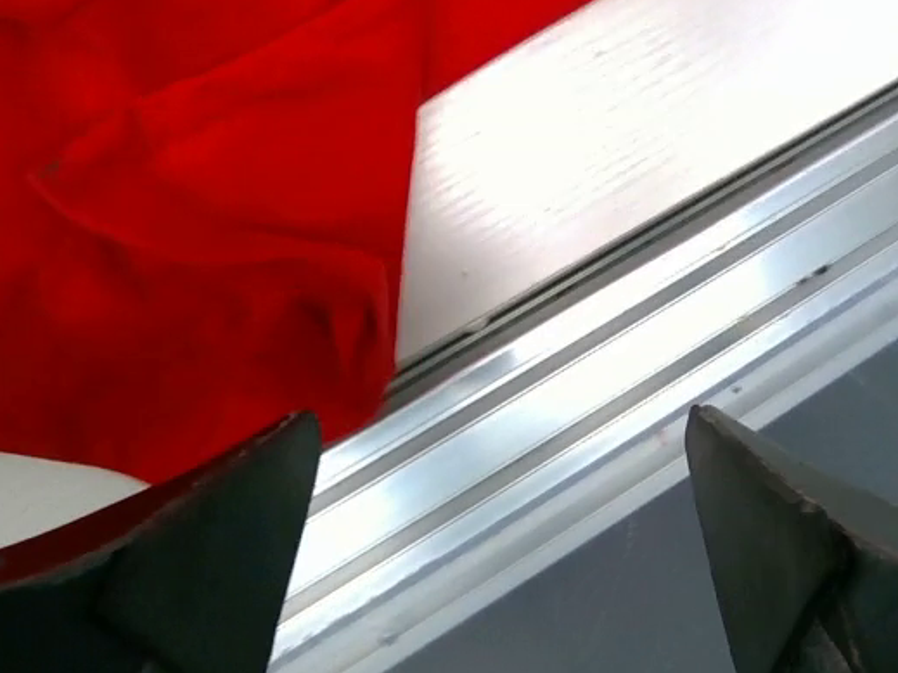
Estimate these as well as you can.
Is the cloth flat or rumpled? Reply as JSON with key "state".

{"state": "rumpled"}

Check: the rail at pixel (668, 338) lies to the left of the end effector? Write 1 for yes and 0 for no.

0

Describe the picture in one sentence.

A close-up from above shows a red cloth lying on a pale surface beside long, shiny metal rails, with a dark grey surface at the lower right and two dark gripper fingers at the bottom.

